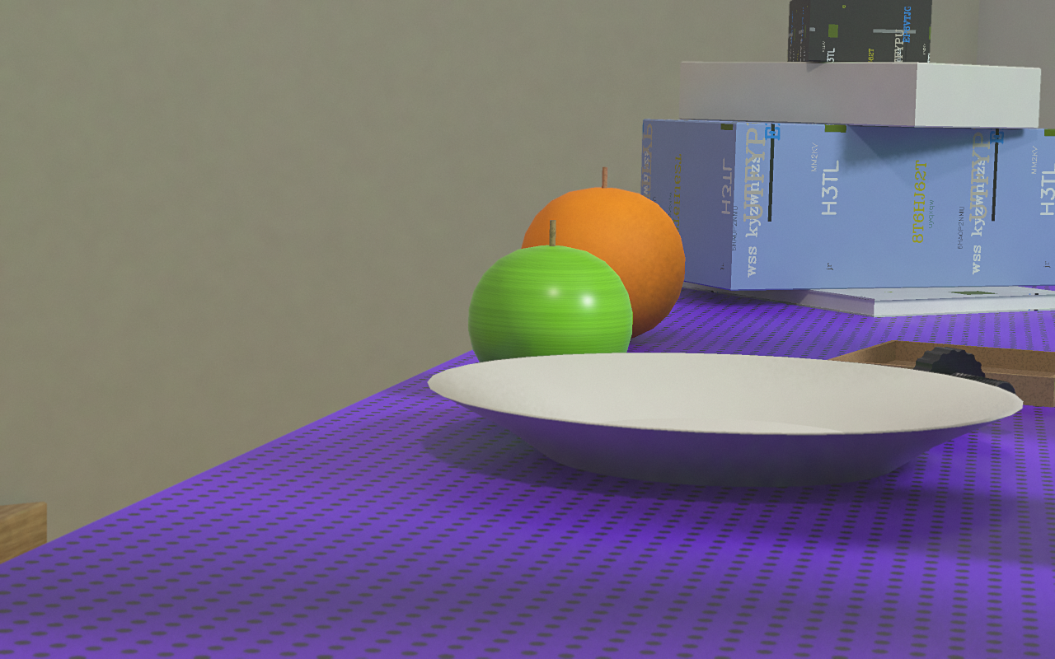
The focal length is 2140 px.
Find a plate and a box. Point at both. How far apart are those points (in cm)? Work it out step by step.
Plate: at (724, 408), depth ~ 77.4 cm
Box: at (860, 30), depth ~ 124.4 cm
Gap in the image plane ~ 23.7 cm
Depth gap = 124.4 - 77.4 = 47.0 cm
Straight-line distance = sqrt(gap in the image plane**2 + depth gap**2) = sqrt(23.7**2 + 47.0**2) = 52.6 cm
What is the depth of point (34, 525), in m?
3.867
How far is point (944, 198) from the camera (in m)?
1.271
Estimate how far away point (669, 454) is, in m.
0.638
